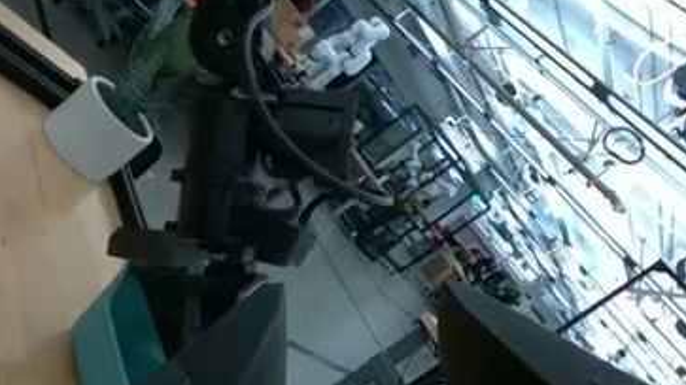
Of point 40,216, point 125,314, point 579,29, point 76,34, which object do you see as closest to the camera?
point 125,314

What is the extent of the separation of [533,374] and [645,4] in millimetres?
4795

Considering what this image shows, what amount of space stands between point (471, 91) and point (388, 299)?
6.273 ft

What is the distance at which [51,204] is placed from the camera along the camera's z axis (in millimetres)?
539

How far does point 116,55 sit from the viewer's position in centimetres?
383.1

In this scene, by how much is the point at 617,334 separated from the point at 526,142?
65.17 inches

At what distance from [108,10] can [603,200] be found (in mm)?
3932

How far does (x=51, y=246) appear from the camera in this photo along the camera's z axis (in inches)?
19.61

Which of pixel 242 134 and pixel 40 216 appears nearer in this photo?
pixel 242 134

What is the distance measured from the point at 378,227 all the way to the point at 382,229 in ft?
0.115

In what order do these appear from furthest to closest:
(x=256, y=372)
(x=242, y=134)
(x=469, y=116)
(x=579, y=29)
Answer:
(x=469, y=116), (x=579, y=29), (x=242, y=134), (x=256, y=372)

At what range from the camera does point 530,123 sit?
205.51 inches

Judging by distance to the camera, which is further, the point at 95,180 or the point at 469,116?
the point at 469,116

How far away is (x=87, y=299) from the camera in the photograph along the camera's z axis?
1.621 ft

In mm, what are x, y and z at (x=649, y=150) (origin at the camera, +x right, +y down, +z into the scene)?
(2249, -313, 4667)

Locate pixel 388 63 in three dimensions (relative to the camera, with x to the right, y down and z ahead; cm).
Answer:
(38.0, -111.7, 534.3)

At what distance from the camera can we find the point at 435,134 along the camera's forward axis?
521.2 centimetres

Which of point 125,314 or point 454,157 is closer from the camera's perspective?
point 125,314

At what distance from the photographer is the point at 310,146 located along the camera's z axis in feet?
1.430

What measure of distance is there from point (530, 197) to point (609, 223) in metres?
0.624

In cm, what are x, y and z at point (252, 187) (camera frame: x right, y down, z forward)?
(-6.5, -0.3, 43.1)

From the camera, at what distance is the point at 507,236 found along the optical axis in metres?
5.084

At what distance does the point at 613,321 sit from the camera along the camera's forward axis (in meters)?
4.544
